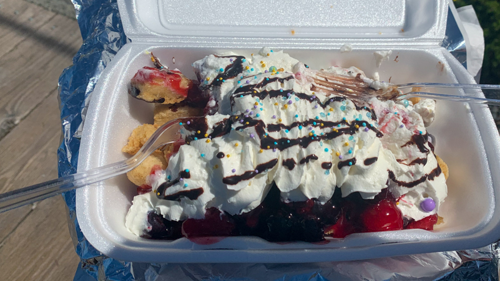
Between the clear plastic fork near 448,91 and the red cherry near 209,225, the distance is 150 mm.
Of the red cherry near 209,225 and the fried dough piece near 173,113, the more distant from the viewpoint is the fried dough piece.
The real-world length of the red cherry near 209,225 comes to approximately 24 mm.
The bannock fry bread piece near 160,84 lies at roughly 261 mm from the camera.
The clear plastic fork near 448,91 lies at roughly 274 mm from the camera.
